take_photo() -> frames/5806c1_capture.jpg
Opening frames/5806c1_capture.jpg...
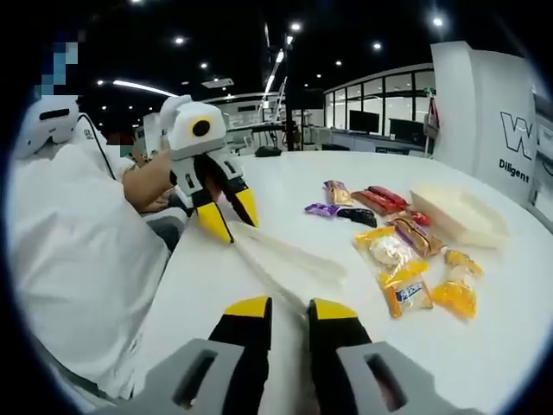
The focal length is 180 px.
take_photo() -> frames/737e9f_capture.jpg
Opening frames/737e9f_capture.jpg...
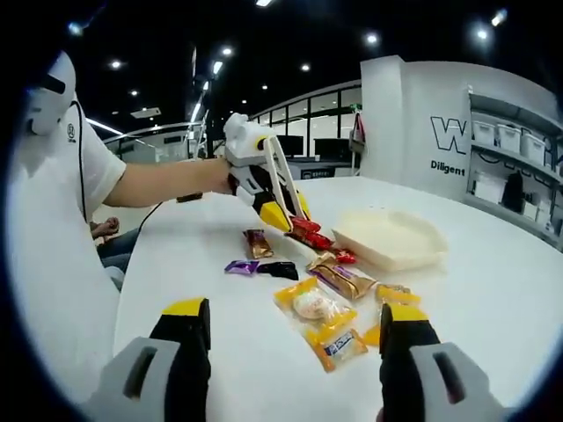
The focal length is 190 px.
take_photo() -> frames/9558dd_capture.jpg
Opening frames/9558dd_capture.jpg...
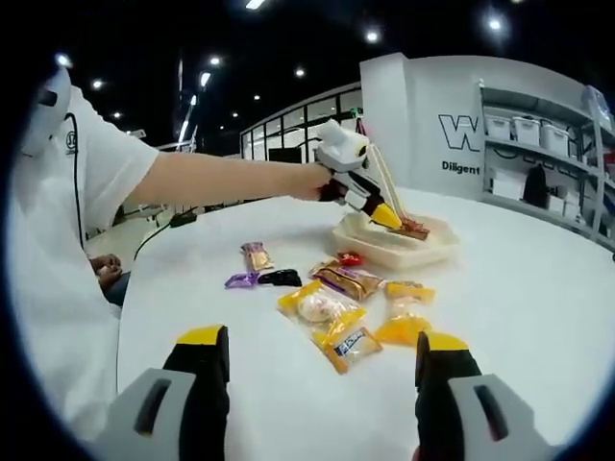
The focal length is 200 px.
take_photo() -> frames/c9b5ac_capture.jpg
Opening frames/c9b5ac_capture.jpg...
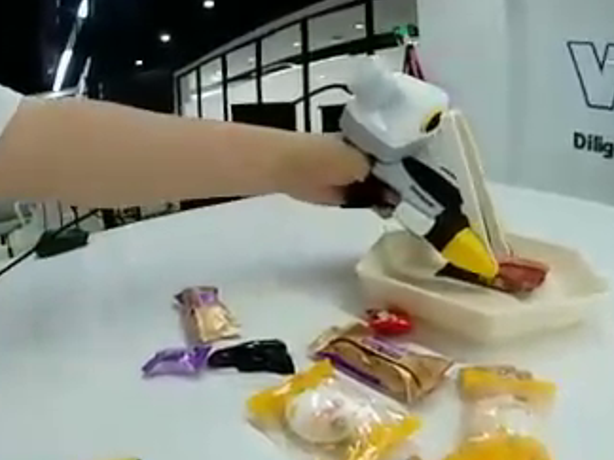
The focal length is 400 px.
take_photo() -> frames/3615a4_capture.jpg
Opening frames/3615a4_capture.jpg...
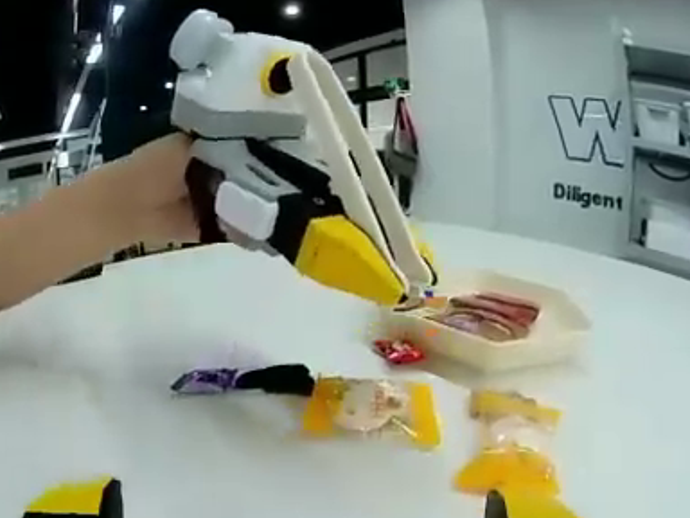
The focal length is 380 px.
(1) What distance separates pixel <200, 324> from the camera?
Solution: Roughly 13 inches.
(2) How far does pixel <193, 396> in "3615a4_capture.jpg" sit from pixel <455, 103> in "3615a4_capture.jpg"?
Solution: 110 inches
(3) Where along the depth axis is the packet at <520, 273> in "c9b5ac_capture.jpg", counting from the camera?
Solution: The packet at <520, 273> in "c9b5ac_capture.jpg" sits about 12 inches away.
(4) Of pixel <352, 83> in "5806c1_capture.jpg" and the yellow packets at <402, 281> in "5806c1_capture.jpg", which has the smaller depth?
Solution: Closer: the yellow packets at <402, 281> in "5806c1_capture.jpg"
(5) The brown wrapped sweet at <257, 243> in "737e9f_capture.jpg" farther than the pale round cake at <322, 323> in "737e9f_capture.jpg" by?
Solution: About 5 inches.
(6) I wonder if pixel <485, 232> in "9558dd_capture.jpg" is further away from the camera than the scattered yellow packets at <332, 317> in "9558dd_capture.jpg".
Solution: Yes.
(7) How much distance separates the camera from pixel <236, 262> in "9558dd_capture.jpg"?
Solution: Estimated at 11 inches.
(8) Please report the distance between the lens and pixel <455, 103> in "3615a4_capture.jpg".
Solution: That's 100 inches.
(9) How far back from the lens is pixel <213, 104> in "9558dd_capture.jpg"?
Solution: Pixel <213, 104> in "9558dd_capture.jpg" sits about 126 inches away.
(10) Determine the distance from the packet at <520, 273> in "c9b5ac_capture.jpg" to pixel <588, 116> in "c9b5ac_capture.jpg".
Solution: I'd say 99 inches.
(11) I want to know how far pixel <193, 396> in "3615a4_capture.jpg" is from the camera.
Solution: Around 8 inches.
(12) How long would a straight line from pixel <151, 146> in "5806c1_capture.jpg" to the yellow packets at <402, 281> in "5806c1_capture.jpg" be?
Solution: Best guess: 215 inches.
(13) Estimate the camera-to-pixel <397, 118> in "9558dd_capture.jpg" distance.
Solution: 85 inches.
